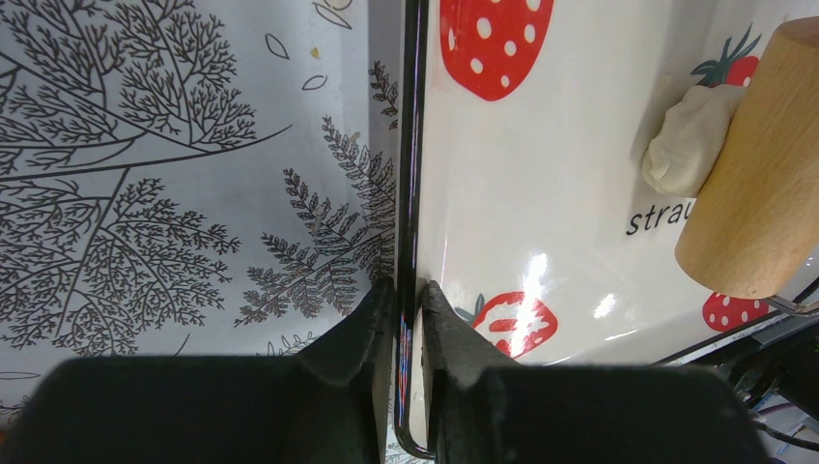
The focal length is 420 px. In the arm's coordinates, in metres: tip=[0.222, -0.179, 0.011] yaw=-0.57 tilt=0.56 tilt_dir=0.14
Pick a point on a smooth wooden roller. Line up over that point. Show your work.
Smooth wooden roller: at (748, 237)
Going straight down, the gripper lands at: (405, 288)
Offset right in the image ≈ 0.121 m
Offset up in the image ≈ 0.015 m
Image right, in the arm's axes = (cos(yaw), sin(yaw)) = (cos(-0.57), sin(-0.57)) = (0.842, -0.540)
Image up, in the arm's axes = (-sin(yaw), cos(yaw)) = (0.540, 0.842)
Move = offset right · image right + offset up · image up = 0.121 · (0.842, -0.540) + 0.015 · (0.540, 0.842) = (0.110, -0.053) m
Target = tip + move = (0.222, -0.179) + (0.110, -0.053) = (0.332, -0.232) m
Distance to move = √(0.110² + (-0.053)²) = 0.122 m
Already lined up (within 0.02 m)? 0.122 ≥ 0.02, so no
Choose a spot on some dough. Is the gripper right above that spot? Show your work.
Dough: at (687, 145)
Going straight down, the gripper lands at: (405, 288)
Offset right in the image ≈ 0.111 m
Offset up in the image ≈ 0.043 m
Image right, in the arm's axes = (cos(yaw), sin(yaw)) = (cos(-0.57), sin(-0.57)) = (0.842, -0.540)
Image up, in the arm's axes = (-sin(yaw), cos(yaw)) = (0.540, 0.842)
Move = offset right · image right + offset up · image up = 0.111 · (0.842, -0.540) + 0.043 · (0.540, 0.842) = (0.117, -0.024) m
Target = tip + move = (0.222, -0.179) + (0.117, -0.024) = (0.339, -0.203) m
Distance to move = √(0.117² + (-0.024)²) = 0.119 m
Lined up (within 0.02 m)? 0.119 ≥ 0.02, so no
